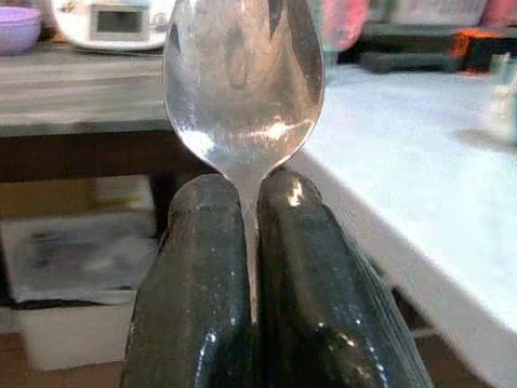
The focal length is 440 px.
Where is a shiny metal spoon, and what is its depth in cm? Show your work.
Location: (243, 52)
Endpoints: (172, 124), (314, 124)
Apparent size = 314 - 172 = 142 px
True size ≈ 3.8 cm
Distance = focal length × true size / apparent size = 440 × 3.8 / 142 = 11.8 cm
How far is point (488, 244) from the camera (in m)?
0.33
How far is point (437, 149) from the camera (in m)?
0.51
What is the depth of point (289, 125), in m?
0.12
